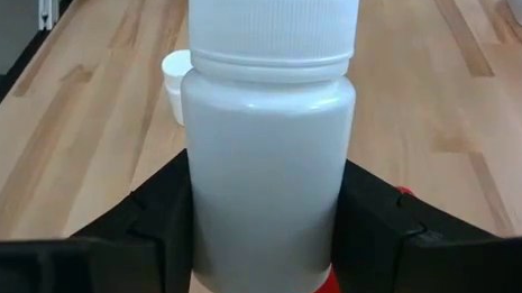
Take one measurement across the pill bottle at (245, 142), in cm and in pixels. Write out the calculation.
Real size ≈ 3.3 cm
Endpoints: (185, 140), (347, 147)
Size in the image = √((347 - 185)² + (147 - 140)²) = 162 px
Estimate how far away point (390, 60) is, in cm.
40.3
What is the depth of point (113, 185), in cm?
32.9
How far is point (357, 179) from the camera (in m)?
0.084
